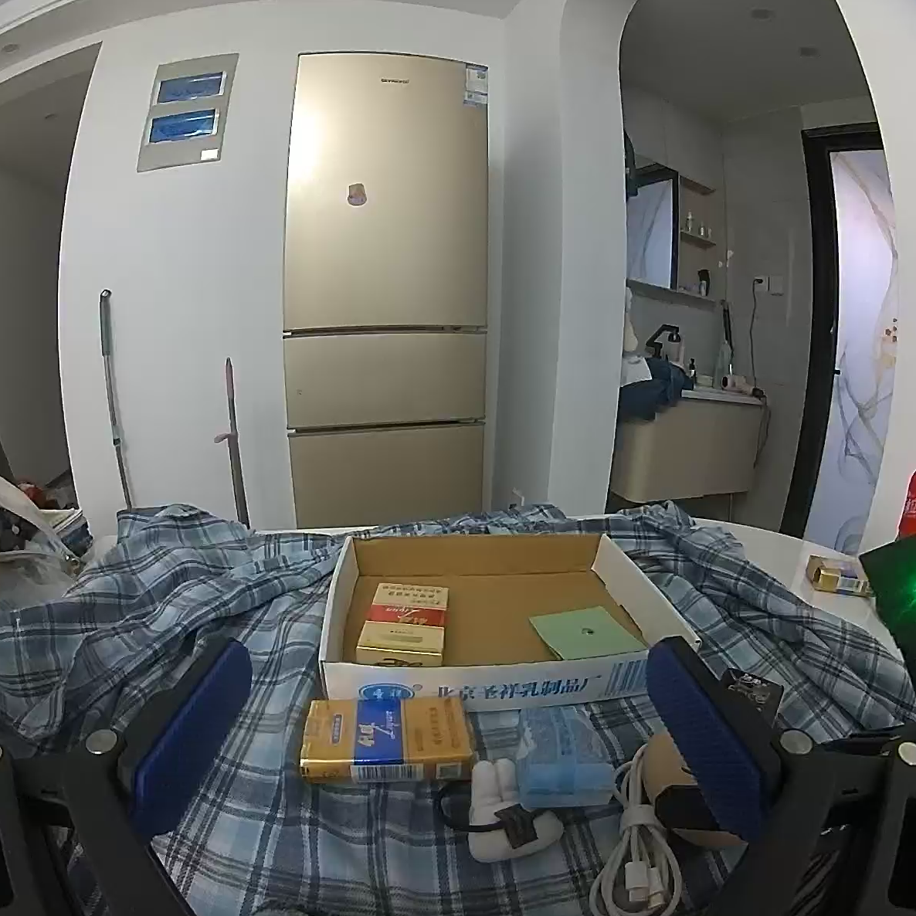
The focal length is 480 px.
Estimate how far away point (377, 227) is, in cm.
101.3
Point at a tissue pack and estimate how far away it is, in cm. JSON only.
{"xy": [563, 758], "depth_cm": 18.5}
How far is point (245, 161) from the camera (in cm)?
121.5
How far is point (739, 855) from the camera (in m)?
0.152
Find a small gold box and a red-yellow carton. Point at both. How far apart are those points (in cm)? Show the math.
Small gold box: at (837, 576), depth: about 38.3 cm
Red-yellow carton: at (405, 622), depth: about 31.8 cm
Offset across the image: about 45.0 cm
Depth offset = 38.3 - 31.8 = 6.5 cm
Straight-line distance = sqrt(offset across the image^2 + depth offset^2) = sqrt(45.0^2 + 6.5^2) = 45.5 cm
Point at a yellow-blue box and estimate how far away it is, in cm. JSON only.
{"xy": [387, 740], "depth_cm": 21.8}
